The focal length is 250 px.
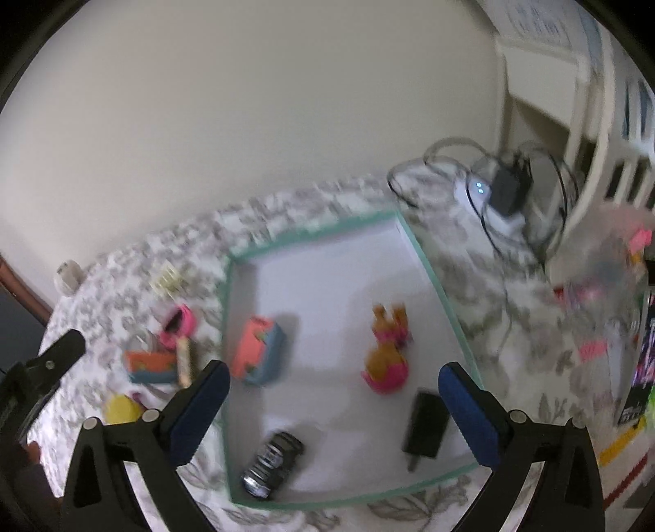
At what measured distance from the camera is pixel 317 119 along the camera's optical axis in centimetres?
35.8

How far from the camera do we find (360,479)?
0.540ft

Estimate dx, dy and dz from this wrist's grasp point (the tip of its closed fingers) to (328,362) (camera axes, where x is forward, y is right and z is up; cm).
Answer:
(10.3, -0.5, -3.3)

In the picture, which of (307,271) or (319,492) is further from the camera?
(307,271)

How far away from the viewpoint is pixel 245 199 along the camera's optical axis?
0.47m

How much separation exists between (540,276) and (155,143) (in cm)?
66.8

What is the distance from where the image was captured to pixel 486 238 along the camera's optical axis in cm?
28.2

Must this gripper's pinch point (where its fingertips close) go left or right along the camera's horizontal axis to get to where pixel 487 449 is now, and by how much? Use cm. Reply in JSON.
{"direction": "right", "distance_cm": 4.9}

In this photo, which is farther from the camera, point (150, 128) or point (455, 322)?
point (150, 128)

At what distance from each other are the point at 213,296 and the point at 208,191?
10.35 inches

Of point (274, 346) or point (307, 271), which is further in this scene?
point (307, 271)

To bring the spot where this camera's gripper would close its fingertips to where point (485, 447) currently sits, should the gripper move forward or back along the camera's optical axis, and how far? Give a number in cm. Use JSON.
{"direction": "back", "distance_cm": 7.0}

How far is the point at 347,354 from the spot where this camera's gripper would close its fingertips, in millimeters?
108

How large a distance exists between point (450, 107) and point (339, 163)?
0.24 m

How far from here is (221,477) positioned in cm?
17.8

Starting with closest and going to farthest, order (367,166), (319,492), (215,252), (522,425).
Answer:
(522,425)
(319,492)
(215,252)
(367,166)

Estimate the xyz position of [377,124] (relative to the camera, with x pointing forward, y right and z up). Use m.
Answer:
(0.367, 0.079, 0.287)

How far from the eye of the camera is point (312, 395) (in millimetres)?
216

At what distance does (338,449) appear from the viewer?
183mm

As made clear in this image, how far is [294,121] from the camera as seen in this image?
35.7 cm

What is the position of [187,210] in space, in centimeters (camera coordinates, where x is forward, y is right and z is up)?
(47.0, -31.9, 17.2)

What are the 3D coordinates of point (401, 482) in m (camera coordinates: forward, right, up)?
(0.156, 0.057, -0.159)

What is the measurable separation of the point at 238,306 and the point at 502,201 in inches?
13.87

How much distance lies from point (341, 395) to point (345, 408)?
0.041 feet

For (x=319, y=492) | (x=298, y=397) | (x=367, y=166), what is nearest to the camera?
(x=319, y=492)

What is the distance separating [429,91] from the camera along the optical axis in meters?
0.31

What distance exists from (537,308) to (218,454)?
375mm
